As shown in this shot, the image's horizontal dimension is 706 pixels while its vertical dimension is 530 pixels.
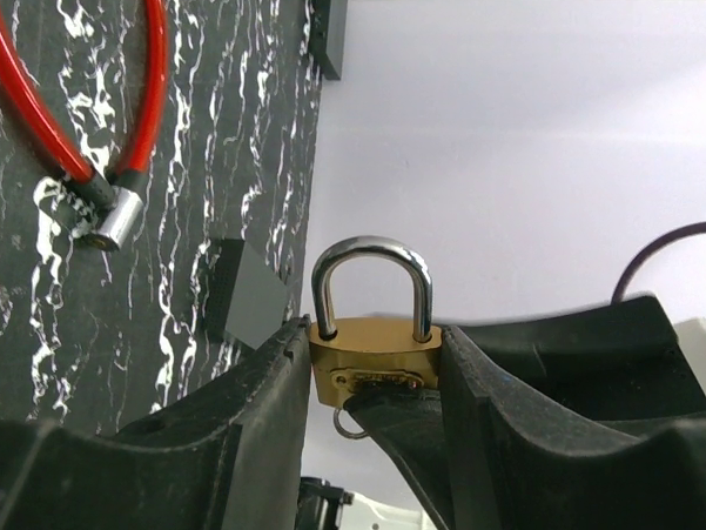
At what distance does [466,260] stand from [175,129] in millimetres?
515

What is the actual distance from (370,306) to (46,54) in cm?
60.4

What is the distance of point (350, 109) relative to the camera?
0.888 metres

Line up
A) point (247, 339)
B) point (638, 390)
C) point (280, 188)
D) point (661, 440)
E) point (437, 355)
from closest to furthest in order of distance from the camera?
point (661, 440) → point (437, 355) → point (638, 390) → point (247, 339) → point (280, 188)

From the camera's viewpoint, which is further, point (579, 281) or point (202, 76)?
point (579, 281)

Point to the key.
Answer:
(349, 428)

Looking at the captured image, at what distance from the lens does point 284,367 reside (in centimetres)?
11.3

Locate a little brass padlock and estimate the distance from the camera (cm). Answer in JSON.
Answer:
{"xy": [375, 357], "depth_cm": 13.8}

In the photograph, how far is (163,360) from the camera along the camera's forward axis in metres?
0.456

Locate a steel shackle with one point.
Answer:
(372,263)

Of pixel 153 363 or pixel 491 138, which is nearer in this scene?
pixel 153 363

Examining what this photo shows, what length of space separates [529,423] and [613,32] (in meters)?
0.937

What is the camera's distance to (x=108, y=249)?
1.175 feet

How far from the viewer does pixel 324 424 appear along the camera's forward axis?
2.799ft

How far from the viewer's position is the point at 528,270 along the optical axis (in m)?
0.801

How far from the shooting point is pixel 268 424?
9.7 cm

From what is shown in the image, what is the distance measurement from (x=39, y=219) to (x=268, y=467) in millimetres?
285

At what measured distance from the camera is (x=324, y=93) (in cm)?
89.7

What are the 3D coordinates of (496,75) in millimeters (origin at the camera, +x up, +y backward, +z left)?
(318, -845, -242)

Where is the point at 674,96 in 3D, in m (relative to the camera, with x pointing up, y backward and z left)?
(0.270, -0.784, -0.517)
